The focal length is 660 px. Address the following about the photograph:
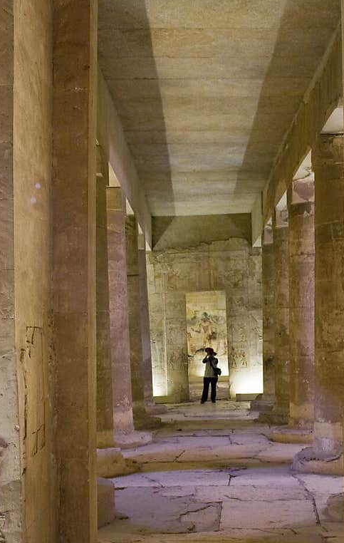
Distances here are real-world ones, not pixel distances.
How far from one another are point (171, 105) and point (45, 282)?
228 inches

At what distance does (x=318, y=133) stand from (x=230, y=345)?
11931mm

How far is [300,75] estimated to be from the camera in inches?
316

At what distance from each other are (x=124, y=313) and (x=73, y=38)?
5935 mm

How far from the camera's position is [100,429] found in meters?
7.65

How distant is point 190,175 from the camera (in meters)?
13.0

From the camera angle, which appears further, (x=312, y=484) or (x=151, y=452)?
(x=151, y=452)

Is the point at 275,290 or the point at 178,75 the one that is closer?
the point at 178,75

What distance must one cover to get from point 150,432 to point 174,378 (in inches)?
333

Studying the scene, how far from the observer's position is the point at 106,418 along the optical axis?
764cm

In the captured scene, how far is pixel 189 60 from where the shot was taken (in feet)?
25.0

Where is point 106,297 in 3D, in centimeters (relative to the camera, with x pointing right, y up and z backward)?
(-77, -32, -789)

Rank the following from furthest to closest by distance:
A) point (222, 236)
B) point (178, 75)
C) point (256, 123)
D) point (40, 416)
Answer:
point (222, 236), point (256, 123), point (178, 75), point (40, 416)

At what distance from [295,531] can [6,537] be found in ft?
9.25

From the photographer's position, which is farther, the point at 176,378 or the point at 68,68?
the point at 176,378

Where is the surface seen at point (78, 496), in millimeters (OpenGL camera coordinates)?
(-548, -1314, -3802)

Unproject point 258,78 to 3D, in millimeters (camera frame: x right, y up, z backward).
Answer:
(1033, 2271, -8139)

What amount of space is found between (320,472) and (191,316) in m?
14.8

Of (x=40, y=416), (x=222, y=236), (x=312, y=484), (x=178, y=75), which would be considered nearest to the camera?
(x=40, y=416)

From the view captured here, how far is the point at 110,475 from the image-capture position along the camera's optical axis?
7.53 metres

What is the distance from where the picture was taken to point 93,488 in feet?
13.0

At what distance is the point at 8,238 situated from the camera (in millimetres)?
3161

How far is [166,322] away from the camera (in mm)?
19487
